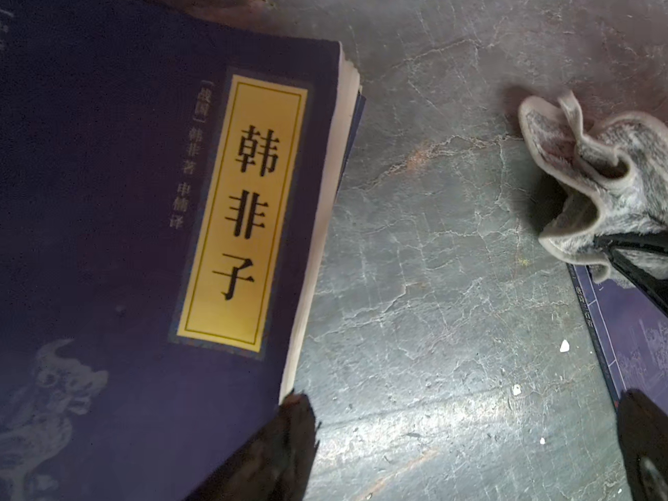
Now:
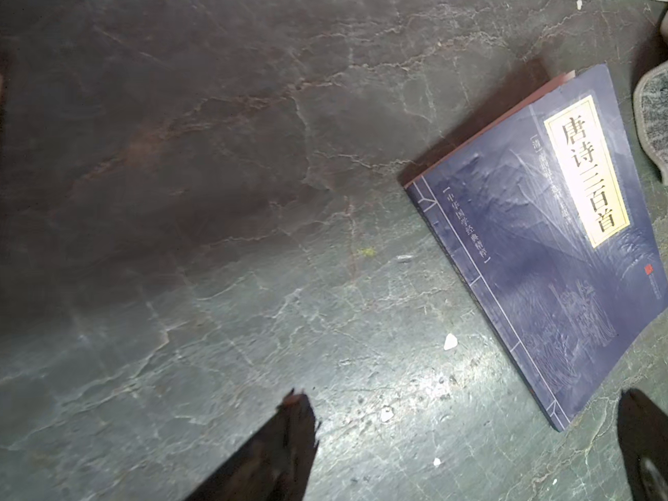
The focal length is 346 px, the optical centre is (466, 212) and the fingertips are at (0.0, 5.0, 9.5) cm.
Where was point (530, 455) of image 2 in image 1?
[605, 460]
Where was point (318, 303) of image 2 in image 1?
[490, 291]
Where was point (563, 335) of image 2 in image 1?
[645, 364]
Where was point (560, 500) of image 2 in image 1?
out of view
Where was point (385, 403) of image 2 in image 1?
[517, 381]
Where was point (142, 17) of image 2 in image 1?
[432, 79]
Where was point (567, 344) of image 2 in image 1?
[646, 372]
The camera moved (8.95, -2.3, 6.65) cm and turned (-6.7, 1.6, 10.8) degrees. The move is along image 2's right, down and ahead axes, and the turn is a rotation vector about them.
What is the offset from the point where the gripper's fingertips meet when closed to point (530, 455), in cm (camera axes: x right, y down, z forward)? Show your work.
In image 1: (605, 460)
Lens distortion: small
With the camera's turn undone = (605, 460) rotated by (6.7, -1.6, -10.8) degrees = (622, 375)
Shift in x = 622 - 530 = 92 px
Pixels from centre = 622 - 466 = 156 px
Depth = (focal length * move right - pixels from centre * move ahead) / shift = (346 * 8.95 - 156 * 6.65) / 92 = (3096.7 - 1037.4) / 92 = 2059.3 / 92 = 22.4 cm
Right of the camera ~ 4.1 cm
Down from the camera ~ 14.7 cm
From the fingertips = (right, down, depth) - fingertips = (4.1, 14.7, 22.4) - (0.0, 5.0, 9.5) = (4.1, 9.7, 12.9) cm
Between the fingers? no
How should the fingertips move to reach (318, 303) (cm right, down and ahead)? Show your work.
In image 1: (490, 291)
Lens distortion: small
With the camera's turn undone = (490, 291) rotated by (6.7, -1.6, -10.8) degrees = (490, 245)
Shift in x = 490 - 318 = 172 px
Pixels from centre = 490 - 466 = 24 px
Depth = (focal length * move right - pixels from centre * move ahead) / shift = (346 * 8.95 - 24 * 6.65) / 172 = (3096.7 - 159.6) / 172 = 2937.1 / 172 = 17.1 cm
Right of the camera ~ -7.3 cm
Down from the camera ~ 4.2 cm
From the fingertips = (right, down, depth) - fingertips = (-7.3, 4.2, 17.1) - (0.0, 5.0, 9.5) = (-7.3, -0.8, 7.6) cm
Between the fingers? no
